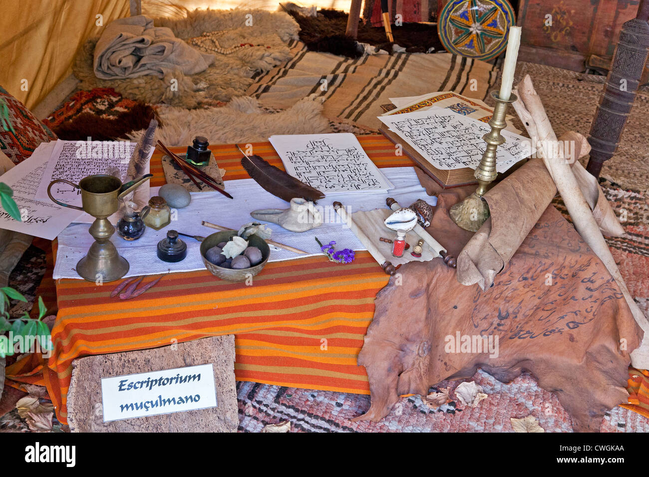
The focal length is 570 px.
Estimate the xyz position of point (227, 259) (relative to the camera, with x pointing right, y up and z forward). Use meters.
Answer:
(-0.25, -0.05, 1.46)

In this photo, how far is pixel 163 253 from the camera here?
58.1 inches

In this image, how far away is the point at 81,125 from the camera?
9.77ft

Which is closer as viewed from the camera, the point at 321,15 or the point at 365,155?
the point at 365,155

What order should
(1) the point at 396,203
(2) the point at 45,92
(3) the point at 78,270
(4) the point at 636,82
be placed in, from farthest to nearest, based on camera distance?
(2) the point at 45,92 → (4) the point at 636,82 → (1) the point at 396,203 → (3) the point at 78,270

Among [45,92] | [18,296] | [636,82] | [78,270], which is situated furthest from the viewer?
[45,92]

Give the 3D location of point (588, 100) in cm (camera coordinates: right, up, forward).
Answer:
(192, 100, 413)

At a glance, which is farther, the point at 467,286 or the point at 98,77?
the point at 98,77

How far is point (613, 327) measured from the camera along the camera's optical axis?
174 cm

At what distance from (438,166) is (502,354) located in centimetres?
66

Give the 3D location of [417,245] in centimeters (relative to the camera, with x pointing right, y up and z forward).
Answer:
(26, -2, 161)

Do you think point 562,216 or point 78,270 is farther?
point 562,216

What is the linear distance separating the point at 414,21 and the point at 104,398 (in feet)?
15.0

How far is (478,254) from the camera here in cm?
157

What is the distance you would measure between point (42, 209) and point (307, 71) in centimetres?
274

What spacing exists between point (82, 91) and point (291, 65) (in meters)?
1.44

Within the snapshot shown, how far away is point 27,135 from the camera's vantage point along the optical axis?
2.22 m

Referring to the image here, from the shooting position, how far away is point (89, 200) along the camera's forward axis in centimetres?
131

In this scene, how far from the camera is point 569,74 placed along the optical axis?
4.57m

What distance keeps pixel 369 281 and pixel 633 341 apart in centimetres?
87

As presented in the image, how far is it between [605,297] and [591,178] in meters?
0.45

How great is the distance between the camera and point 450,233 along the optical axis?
5.60ft

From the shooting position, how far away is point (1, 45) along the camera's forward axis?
297cm
